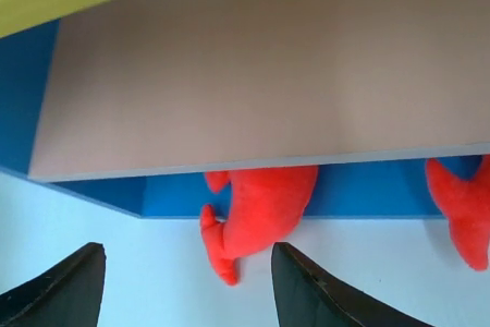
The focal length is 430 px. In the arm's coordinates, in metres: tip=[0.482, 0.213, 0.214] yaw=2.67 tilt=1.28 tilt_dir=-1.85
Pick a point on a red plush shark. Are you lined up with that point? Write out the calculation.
Red plush shark: at (269, 195)
Where the gripper would land if lowered straight down: (253, 274)
Gap right in the picture ≈ -0.017 m, after correcting for the viewing angle (in raw pixels, the point is right of the landing spot)
Gap up in the picture ≈ 0.064 m
Picture right, in the arm's axes = (cos(yaw), sin(yaw)) = (cos(2.67), sin(2.67)) = (-0.891, 0.454)
Picture up, in the arm's axes = (-sin(yaw), cos(yaw)) = (-0.454, -0.891)
Move = gap right × picture right + gap up × picture up = -0.017 × (-0.891, 0.454) + 0.064 × (-0.454, -0.891) = (-0.014, -0.065) m
Target = tip + move = (0.482, 0.213) + (-0.014, -0.065) = (0.468, 0.148) m
Length of the move = √((-0.014)² + (-0.065)²) = 0.066 m
Lined up (within 0.02 m)? 0.066 ≥ 0.02, so no
